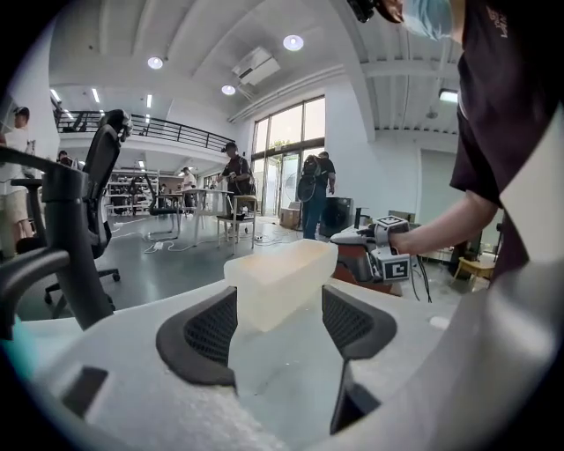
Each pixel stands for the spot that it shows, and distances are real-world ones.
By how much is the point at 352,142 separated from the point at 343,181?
1.090m

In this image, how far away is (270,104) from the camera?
14.154 ft

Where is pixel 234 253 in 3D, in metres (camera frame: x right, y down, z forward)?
(-0.576, 0.380, 1.530)

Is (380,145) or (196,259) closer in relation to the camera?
(196,259)

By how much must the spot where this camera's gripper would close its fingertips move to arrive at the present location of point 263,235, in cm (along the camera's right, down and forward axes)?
(-38.1, 21.0, 239.1)

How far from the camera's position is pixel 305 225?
2360 mm

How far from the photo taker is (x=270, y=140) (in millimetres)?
4952

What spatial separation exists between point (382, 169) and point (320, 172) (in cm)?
192.9

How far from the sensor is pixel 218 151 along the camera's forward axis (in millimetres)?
5198

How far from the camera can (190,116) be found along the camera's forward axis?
407.3 cm

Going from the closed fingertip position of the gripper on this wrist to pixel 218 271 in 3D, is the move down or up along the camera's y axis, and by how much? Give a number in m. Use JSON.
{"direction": "down", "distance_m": 0.407}

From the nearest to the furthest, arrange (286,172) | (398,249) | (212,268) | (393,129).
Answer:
(398,249) < (212,268) < (393,129) < (286,172)

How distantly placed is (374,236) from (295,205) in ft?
12.282

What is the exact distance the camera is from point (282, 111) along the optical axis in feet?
14.574

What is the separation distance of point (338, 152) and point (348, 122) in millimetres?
907

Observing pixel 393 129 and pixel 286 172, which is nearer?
pixel 393 129

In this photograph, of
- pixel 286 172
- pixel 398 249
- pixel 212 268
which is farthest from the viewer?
pixel 286 172

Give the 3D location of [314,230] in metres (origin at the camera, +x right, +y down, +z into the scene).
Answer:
(0.547, 0.149, 2.272)

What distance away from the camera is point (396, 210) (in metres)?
2.498

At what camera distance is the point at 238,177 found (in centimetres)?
197.1

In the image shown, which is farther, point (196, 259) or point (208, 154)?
point (208, 154)

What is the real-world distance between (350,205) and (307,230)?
107.6 cm

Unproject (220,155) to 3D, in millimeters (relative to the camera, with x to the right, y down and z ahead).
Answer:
(-2772, -2979, 5297)

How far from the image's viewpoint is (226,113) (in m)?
5.090

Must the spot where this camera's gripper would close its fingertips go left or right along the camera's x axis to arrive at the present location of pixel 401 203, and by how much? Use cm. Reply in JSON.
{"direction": "right", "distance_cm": 268.5}

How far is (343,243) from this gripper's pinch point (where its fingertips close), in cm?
25.4

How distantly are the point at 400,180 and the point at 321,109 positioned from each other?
330.8 cm
